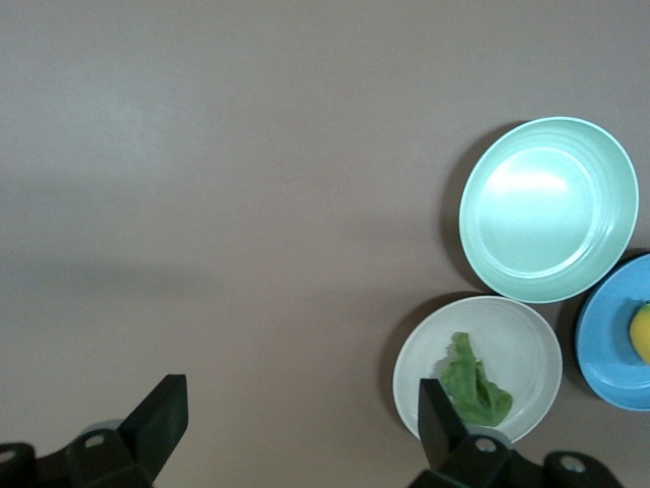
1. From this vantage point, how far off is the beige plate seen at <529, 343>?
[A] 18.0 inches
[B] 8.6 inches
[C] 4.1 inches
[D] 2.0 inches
[A]
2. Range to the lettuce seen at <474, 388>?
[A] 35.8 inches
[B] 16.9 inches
[B]
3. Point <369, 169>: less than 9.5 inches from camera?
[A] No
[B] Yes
[A]
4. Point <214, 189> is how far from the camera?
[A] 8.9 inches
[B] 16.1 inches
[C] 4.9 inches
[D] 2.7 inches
[B]
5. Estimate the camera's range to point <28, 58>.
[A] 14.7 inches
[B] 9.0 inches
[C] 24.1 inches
[A]
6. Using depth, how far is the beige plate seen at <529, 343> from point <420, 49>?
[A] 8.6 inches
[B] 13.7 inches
[B]
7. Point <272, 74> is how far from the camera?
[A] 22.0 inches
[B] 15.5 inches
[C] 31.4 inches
[B]
